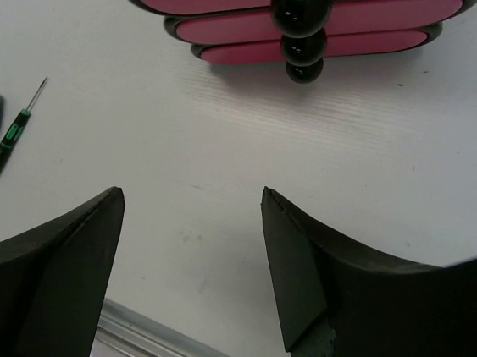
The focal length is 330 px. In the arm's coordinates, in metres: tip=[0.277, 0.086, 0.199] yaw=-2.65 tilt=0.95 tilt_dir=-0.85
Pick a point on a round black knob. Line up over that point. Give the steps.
Round black knob: at (301, 9)
Spot straight below the gripper: (256, 182)
Error right in the image ≈ 0.047 m
Error up in the image ≈ 0.090 m
Image right, in the arm's axes = (cos(yaw), sin(yaw)) = (cos(-2.65), sin(-2.65)) = (-0.882, -0.472)
Image up, in the arm's axes = (-sin(yaw), cos(yaw)) = (0.472, -0.882)
Move = error right × image right + error up × image up = 0.047 × (-0.882, -0.472) + 0.090 × (0.472, -0.882) = (0.001, -0.102) m
Target = tip + move = (0.277, 0.086) + (0.001, -0.102) = (0.278, -0.016) m
Distance to move = √(0.001² + (-0.102)²) = 0.102 m
Already lined up (within 0.02 m)? 0.102 ≥ 0.02, so no
